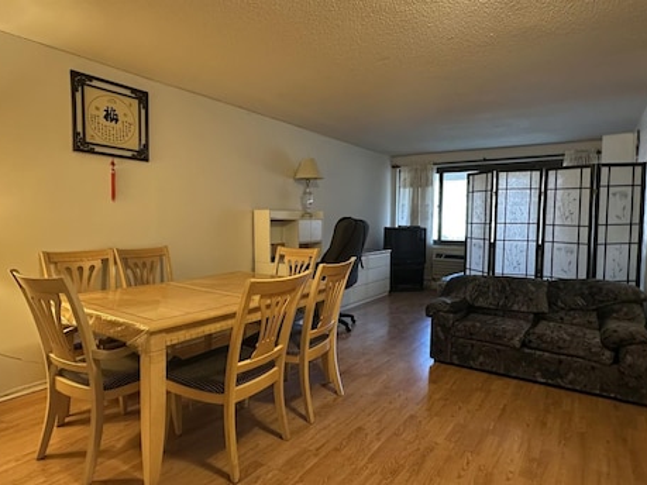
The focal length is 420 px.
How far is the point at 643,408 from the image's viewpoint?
271 centimetres

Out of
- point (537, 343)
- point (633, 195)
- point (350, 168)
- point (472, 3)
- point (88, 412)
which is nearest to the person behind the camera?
point (472, 3)

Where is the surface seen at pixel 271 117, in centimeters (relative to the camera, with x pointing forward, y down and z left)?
(459, -138, 58)

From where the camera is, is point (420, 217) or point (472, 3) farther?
point (420, 217)

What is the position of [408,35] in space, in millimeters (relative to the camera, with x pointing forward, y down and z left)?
(2499, -1238, -506)

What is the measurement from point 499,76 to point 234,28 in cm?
202

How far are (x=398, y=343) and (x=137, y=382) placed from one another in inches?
103

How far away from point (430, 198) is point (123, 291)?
17.7ft

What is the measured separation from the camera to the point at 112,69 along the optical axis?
3.11m

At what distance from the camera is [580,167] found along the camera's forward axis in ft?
12.4

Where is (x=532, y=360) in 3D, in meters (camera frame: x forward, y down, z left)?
(3.07, 0.86, -1.53)

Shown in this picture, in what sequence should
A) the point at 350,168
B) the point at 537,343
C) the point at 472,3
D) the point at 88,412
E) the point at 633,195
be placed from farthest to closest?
the point at 350,168 > the point at 633,195 > the point at 537,343 > the point at 88,412 > the point at 472,3

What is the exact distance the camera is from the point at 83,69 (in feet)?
9.61

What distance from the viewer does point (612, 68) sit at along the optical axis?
9.89ft

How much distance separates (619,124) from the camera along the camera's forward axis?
4737 millimetres

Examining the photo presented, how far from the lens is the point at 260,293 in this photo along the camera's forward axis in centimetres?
185

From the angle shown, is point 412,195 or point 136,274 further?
point 412,195

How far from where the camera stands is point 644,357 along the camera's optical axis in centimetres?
270

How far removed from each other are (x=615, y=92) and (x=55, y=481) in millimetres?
4686

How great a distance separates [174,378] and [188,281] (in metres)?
1.11

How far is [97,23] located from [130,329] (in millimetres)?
1817

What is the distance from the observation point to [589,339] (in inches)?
116
